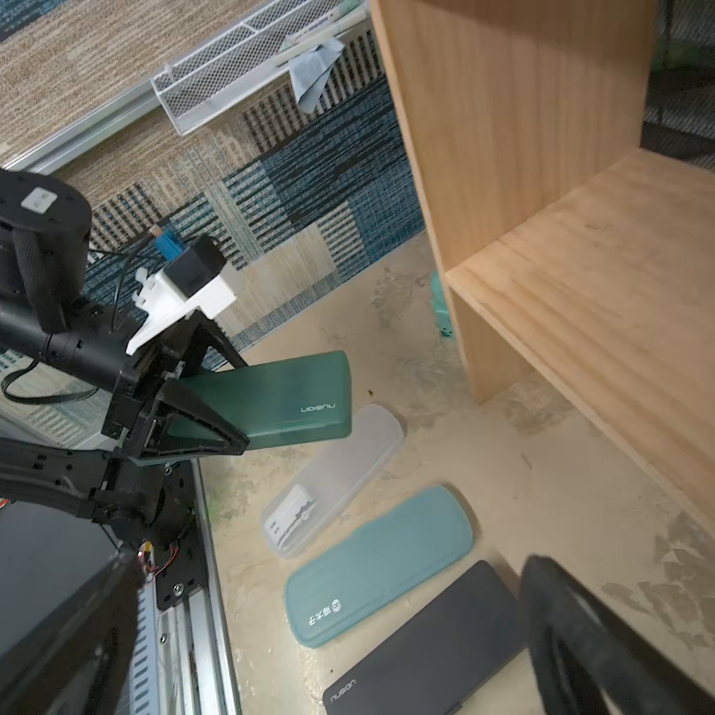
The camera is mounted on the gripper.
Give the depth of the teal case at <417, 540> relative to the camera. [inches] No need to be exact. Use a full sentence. The teal case at <417, 540> sits 17 inches from the camera.
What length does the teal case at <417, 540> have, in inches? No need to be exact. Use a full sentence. From one end to the other, the teal case at <417, 540> is roughly 9 inches.
